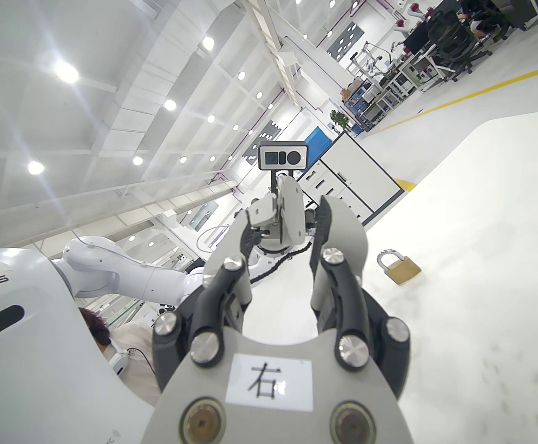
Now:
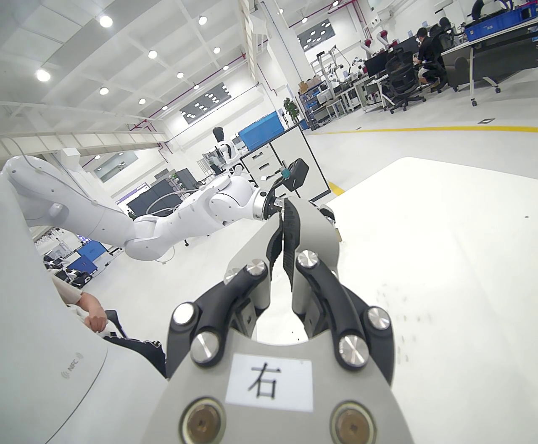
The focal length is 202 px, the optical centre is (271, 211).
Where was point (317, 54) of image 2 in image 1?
[351, 57]
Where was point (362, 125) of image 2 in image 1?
[424, 106]
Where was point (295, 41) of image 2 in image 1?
[326, 56]
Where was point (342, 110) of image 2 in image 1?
[395, 100]
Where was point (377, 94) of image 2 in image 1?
[430, 68]
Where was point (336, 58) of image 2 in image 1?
[372, 53]
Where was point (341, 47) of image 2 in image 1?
[375, 40]
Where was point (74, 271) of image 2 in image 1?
hidden
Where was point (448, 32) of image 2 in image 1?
out of view
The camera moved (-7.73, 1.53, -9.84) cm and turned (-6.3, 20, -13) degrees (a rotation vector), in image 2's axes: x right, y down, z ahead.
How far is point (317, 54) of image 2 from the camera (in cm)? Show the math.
In image 1: (351, 57)
Lens distortion: small
Corrected for the turn = (351, 57) rotated by (6.3, -20, 13) degrees = (314, 52)
Disparity in x = 314 - 317 = -3 px, too small to triangulate
Estimated depth ~ 542.5 cm
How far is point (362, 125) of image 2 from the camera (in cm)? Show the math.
In image 1: (424, 106)
Lens distortion: too large to triangulate
Estimated depth ~ 429.1 cm
